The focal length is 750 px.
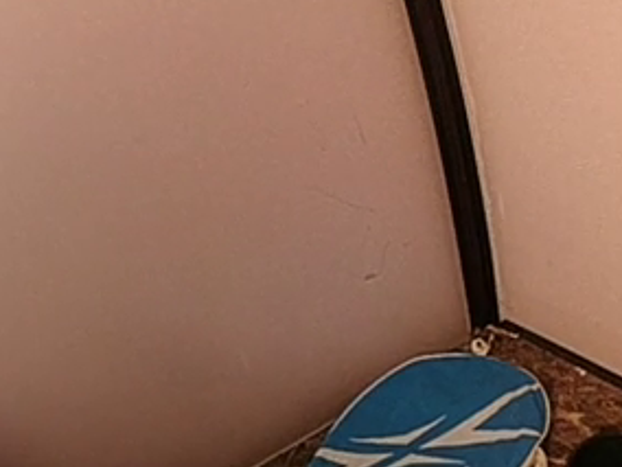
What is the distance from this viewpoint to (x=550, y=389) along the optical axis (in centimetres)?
78.0

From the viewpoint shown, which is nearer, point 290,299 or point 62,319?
point 62,319

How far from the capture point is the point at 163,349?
0.75 metres

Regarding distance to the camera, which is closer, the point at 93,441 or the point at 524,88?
the point at 93,441

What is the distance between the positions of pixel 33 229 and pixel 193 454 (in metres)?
0.32

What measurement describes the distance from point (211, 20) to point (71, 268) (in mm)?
274

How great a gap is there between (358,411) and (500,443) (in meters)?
0.17

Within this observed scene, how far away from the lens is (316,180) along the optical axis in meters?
0.81

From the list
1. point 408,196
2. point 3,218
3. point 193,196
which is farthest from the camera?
point 408,196

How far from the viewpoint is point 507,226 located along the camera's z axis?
89.2cm

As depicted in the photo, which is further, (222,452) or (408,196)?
(408,196)

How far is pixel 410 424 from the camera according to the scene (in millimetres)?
754

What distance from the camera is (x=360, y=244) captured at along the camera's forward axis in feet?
2.83

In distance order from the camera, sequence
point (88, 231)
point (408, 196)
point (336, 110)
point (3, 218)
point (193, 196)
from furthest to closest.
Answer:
point (408, 196) > point (336, 110) > point (193, 196) > point (88, 231) > point (3, 218)

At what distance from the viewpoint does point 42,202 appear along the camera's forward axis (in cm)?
64.9

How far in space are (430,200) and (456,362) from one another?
7.77 inches

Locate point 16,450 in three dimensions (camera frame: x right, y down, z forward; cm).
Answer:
(-28.8, 21.4, 67.8)

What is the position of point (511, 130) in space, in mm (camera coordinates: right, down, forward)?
(224, -115, 817)

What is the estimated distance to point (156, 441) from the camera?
30.15 inches

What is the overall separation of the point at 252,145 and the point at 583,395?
1.421 ft

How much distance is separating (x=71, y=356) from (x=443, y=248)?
47.6cm

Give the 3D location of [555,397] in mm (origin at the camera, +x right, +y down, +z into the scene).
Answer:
(266, 166, 767)

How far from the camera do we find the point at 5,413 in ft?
2.18
